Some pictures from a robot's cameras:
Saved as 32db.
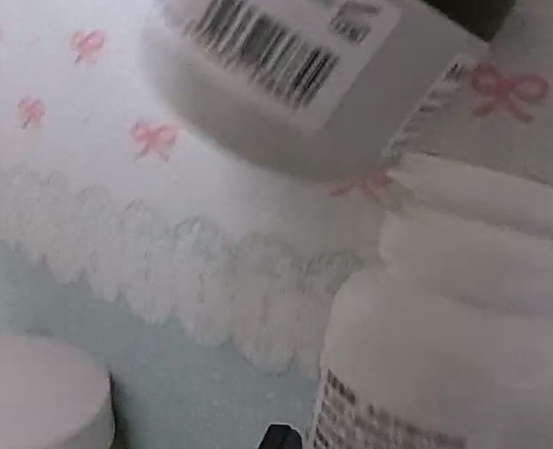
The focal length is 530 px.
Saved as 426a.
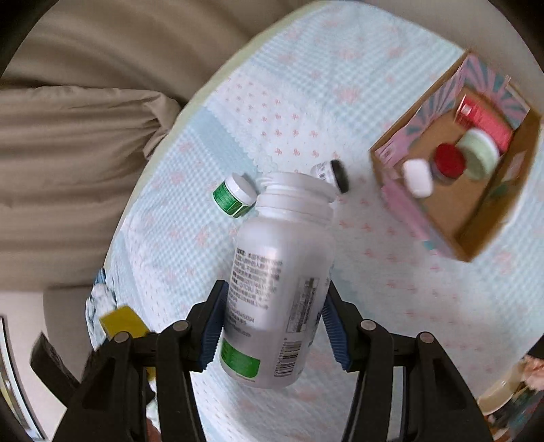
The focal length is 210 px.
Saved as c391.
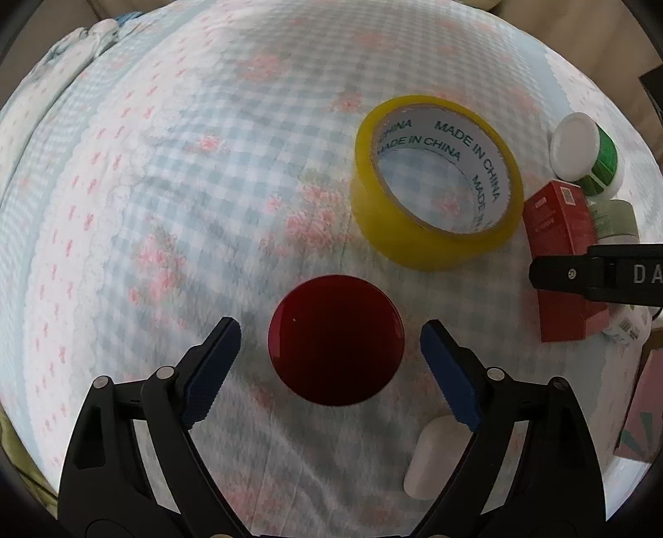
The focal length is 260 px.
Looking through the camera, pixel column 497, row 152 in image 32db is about 3.7 inches away.
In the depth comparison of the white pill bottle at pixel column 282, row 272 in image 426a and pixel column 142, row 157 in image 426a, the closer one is the white pill bottle at pixel column 282, row 272 in image 426a.
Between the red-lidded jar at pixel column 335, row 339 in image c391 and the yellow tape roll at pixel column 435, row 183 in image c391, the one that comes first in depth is the red-lidded jar.
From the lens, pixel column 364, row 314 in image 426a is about 10.6 inches away.
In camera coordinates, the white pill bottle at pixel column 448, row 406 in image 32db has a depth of 2.7 inches.
